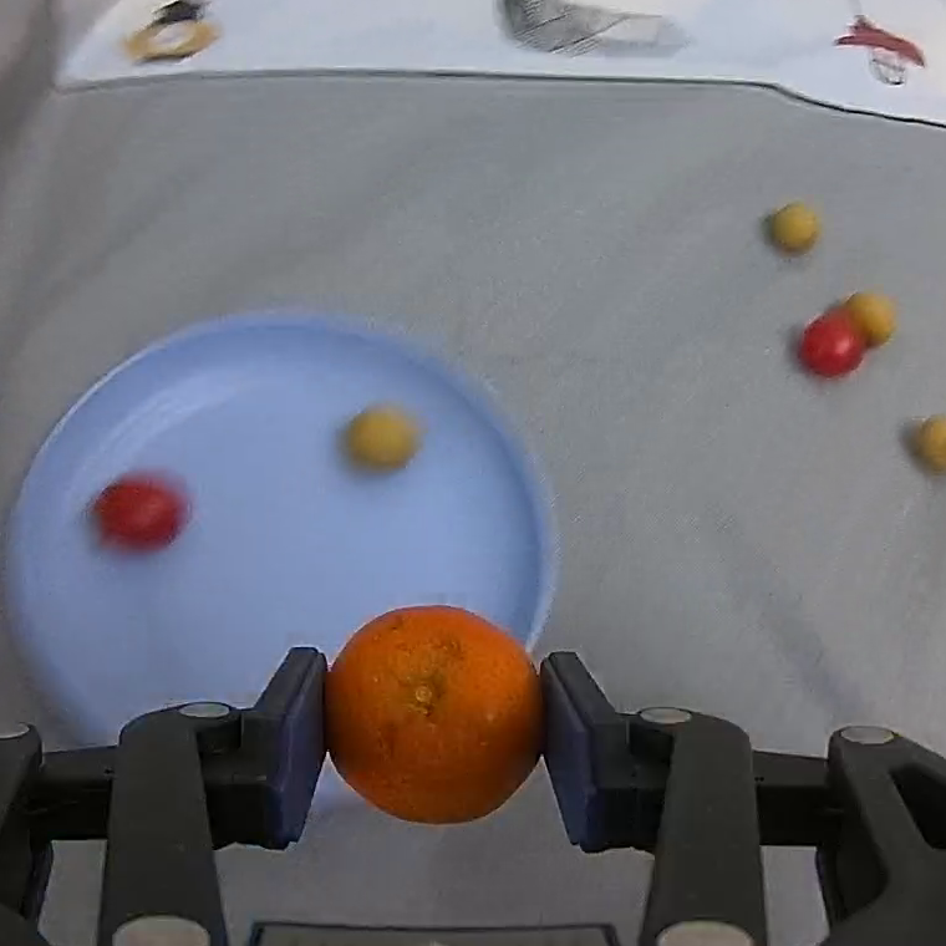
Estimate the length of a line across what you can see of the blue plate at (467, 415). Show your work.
Physical span ≈ 19.8 cm
Opposite edges: (6, 564), (521, 451)
Apparent span = √((521 − 6)² + (564 − 451)²) = 527 px
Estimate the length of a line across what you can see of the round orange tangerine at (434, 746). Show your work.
Physical span ≈ 3.3 cm
Opposite edges: (434, 606), (434, 824)
Apparent span = 824 − 606 = 218 px
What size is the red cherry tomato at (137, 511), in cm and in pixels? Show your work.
Physical span ≈ 3.0 cm
Opposite edges: (137, 472), (137, 554)
Apparent span = 554 − 472 = 82 px
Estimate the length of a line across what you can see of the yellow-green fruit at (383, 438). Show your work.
Physical span ≈ 3.0 cm
Opposite edges: (344, 438), (421, 438)
Apparent span = 421 − 344 = 77 px
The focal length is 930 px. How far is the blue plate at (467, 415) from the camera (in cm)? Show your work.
Depth = focal length × physical span / apparent span = 930 × 19.8 / 527 = 34.9 cm
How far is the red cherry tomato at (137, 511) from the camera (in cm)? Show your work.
Depth = focal length × physical span / apparent span = 930 × 3.0 / 82 = 34.0 cm
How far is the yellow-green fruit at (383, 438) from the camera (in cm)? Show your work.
Depth = focal length × physical span / apparent span = 930 × 3.0 / 77 = 36.2 cm
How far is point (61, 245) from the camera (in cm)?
42.2
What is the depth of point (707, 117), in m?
0.512
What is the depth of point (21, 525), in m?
0.313
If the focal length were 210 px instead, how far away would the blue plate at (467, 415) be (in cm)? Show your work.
Depth = focal length × physical span / apparent span = 210 × 19.8 / 527 = 7.9 cm
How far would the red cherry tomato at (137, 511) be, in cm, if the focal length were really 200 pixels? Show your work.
Depth = focal length × physical span / apparent span = 200 × 3.0 / 82 = 7.3 cm
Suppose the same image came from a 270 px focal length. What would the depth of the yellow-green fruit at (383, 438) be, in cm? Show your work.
Depth = focal length × physical span / apparent span = 270 × 3.0 / 77 = 10.5 cm
